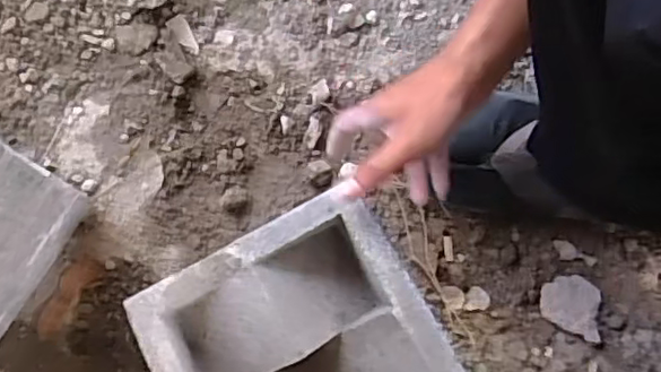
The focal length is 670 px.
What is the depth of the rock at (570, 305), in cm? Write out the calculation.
Edge pixels: (576, 274), (576, 336)
Real span ≈ 5.5 cm
Span in the image = 336 - 274 = 62 px
Distance = focal length · real span / span in the image = 670 · 5.5 / 62 = 59.4 cm
